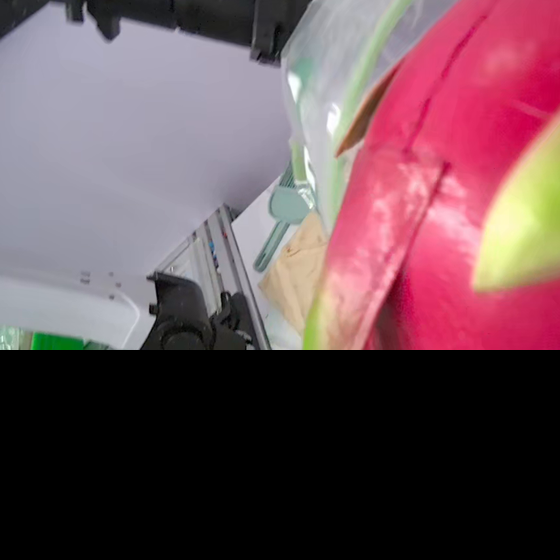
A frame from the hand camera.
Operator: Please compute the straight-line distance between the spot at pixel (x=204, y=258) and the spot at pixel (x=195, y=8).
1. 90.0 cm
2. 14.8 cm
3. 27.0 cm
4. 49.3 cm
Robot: 4
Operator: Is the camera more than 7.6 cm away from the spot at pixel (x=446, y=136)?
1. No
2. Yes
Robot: 1
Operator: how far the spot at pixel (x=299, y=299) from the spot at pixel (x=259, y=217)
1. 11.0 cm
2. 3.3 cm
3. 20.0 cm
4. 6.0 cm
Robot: 3
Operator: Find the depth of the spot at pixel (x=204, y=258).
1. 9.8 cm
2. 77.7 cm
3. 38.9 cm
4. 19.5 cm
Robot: 2
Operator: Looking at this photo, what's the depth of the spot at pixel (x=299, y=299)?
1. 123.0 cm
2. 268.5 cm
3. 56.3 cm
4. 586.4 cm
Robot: 3
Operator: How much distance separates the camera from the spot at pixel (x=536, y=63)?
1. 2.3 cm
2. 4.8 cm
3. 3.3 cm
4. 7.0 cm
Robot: 2
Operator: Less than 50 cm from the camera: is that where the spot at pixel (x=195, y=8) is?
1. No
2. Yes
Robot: 2
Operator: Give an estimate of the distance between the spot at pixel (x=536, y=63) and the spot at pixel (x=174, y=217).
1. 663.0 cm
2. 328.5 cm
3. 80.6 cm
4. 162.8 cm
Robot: 3
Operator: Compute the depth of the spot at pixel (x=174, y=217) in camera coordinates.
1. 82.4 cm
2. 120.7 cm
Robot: 1
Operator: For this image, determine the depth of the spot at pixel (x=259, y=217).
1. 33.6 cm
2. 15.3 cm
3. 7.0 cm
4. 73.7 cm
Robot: 4
